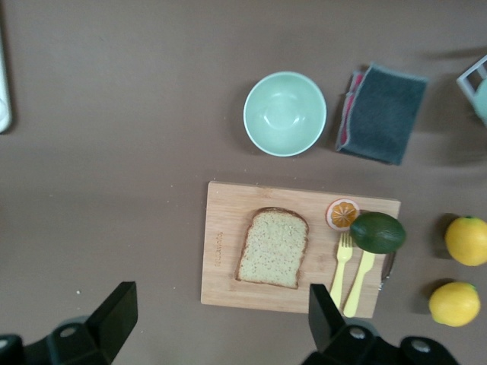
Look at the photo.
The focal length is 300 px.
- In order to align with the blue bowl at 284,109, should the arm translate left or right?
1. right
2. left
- 1.
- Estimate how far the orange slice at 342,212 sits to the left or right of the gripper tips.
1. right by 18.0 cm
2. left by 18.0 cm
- 1.
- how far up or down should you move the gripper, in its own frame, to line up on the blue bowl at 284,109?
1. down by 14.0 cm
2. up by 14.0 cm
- 2.
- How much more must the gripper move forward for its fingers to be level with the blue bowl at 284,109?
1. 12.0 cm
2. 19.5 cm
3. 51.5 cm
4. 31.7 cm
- 4.
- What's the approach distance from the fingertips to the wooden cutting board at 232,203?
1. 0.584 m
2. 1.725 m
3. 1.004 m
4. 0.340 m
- 4.
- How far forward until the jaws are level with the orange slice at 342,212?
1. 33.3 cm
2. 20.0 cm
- 1.
